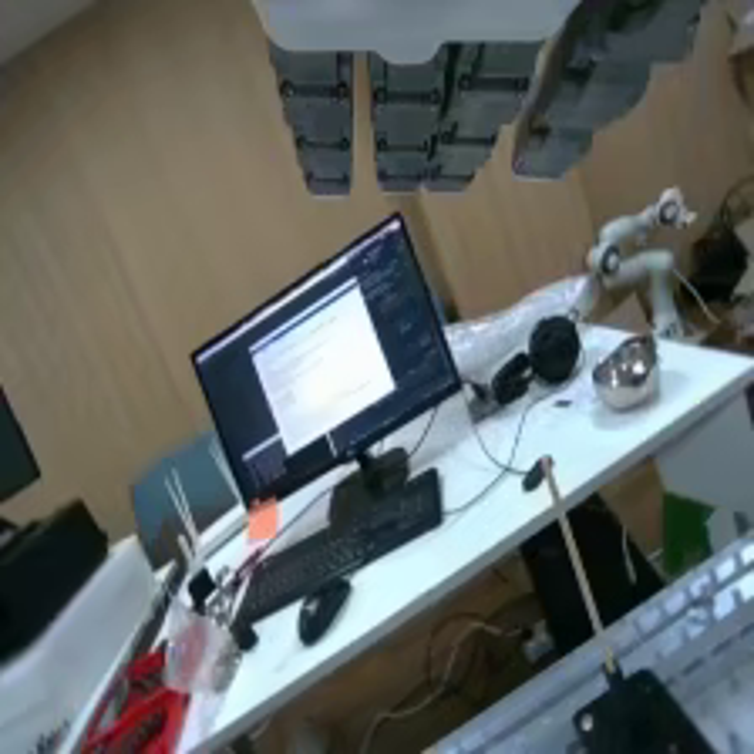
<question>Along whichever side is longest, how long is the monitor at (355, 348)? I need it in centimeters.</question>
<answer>54.3 centimetres.</answer>
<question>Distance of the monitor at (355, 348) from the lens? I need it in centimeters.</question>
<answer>103.8 centimetres.</answer>
